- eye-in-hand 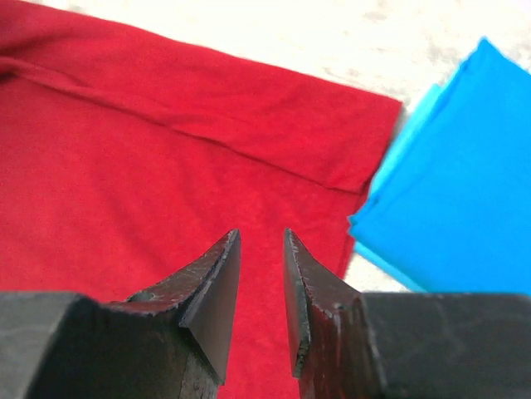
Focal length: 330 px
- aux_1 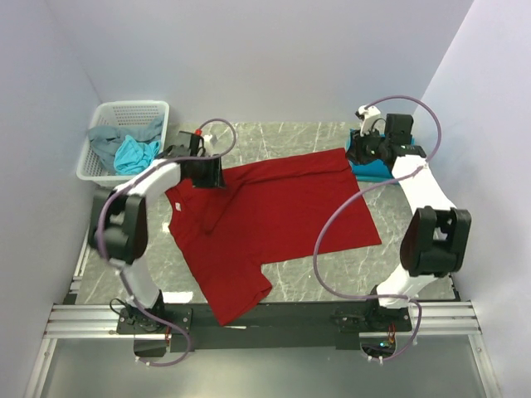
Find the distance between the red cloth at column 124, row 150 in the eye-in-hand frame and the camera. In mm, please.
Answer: 332 mm
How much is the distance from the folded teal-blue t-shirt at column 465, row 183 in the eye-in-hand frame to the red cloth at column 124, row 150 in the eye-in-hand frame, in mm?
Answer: 319 mm
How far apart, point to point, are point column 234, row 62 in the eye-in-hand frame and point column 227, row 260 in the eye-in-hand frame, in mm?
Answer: 271 mm
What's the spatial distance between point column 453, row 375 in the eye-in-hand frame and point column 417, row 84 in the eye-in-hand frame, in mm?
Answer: 341 mm
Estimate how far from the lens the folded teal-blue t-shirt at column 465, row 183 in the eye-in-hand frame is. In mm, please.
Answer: 267 mm
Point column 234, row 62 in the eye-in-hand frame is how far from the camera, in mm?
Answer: 329 mm
